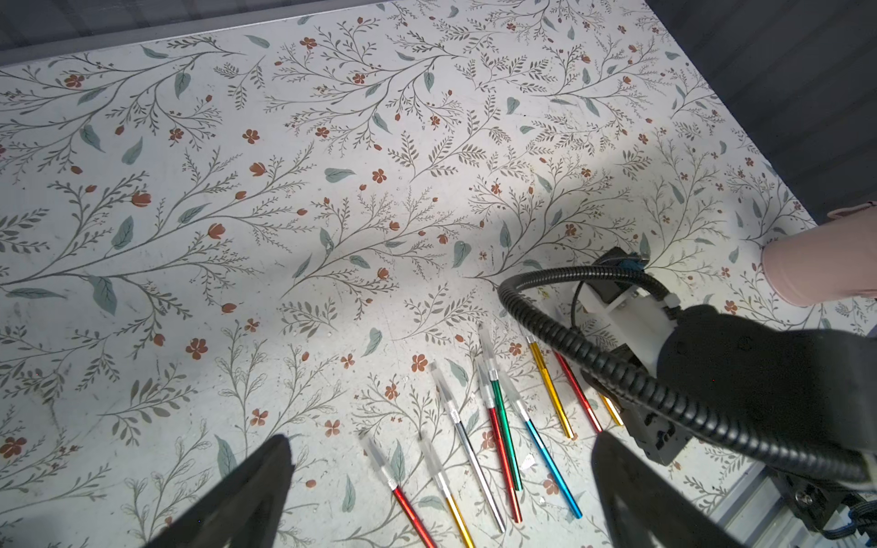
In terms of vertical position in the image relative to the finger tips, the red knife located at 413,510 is further down.
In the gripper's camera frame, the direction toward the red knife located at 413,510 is down.
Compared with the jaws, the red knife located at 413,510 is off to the left.
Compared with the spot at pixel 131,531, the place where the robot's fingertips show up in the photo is higher.
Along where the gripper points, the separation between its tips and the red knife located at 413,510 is 86 millimetres.
